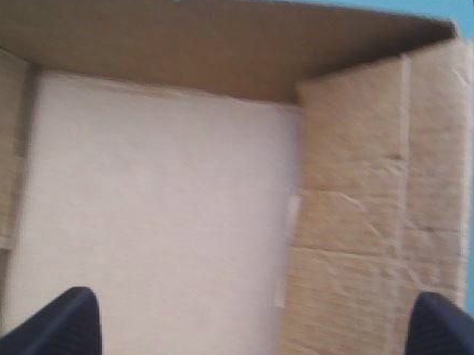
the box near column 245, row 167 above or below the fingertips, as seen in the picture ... above
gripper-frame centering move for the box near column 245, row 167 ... 0.4 centimetres to the left, then 3.3 centimetres down
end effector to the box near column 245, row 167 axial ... 21.1 centimetres
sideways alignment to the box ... 0.4 centimetres to the left
